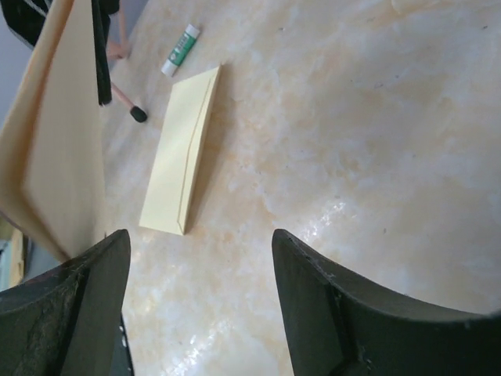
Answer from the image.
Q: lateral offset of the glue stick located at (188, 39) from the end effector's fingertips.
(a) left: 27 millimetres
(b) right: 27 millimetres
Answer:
(a)
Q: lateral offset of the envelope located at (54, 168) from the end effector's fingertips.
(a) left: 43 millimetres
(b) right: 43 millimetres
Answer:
(a)
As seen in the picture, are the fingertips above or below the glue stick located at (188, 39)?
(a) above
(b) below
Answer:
(b)
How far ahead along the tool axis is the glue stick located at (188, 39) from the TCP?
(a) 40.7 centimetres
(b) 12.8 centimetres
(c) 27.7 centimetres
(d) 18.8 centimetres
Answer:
(a)
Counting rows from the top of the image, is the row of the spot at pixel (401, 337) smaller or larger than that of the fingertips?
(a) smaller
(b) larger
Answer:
(b)
